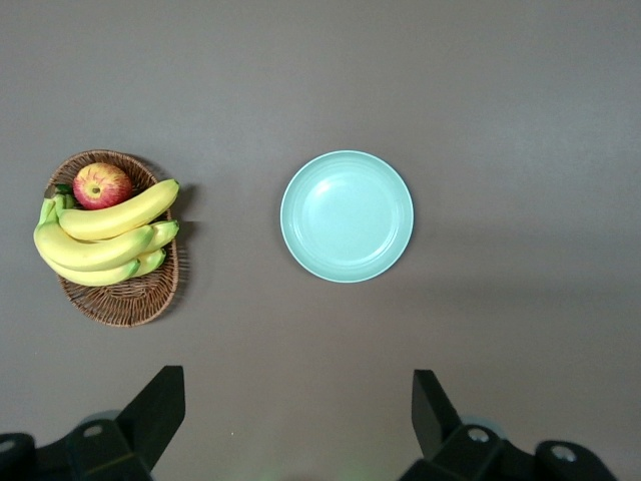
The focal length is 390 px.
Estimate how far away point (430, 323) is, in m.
0.62
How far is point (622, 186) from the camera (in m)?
0.57
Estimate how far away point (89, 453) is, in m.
0.09
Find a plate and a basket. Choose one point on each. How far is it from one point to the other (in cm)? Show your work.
Plate: at (346, 207), depth: about 59.5 cm
Basket: at (130, 303), depth: about 63.3 cm
Difference in the image plane: about 38.2 cm
Depth difference = 63.3 - 59.5 = 3.8 cm
Straight-line distance = sqrt(difference in the image plane^2 + depth difference^2) = sqrt(38.2^2 + 3.8^2) = 38.4 cm
